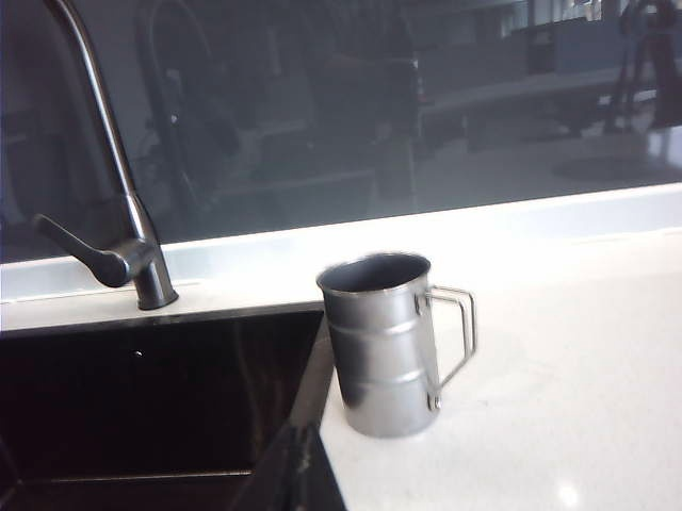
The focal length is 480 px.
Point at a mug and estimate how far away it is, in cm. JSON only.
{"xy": [379, 295], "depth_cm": 27.9}
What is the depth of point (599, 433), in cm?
29.0
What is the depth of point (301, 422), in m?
0.34
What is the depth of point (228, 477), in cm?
56.7
